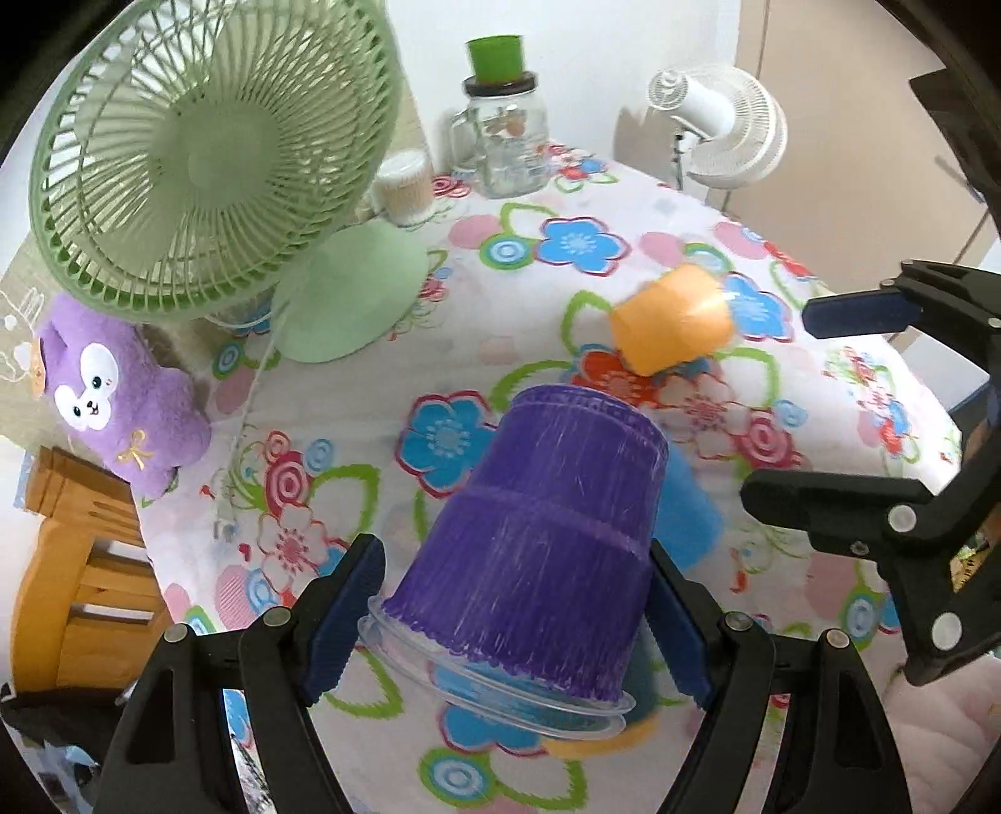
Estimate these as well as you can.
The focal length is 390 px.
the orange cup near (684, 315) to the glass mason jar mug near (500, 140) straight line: 26 cm
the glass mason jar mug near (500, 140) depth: 30 cm
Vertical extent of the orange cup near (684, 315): 7 cm
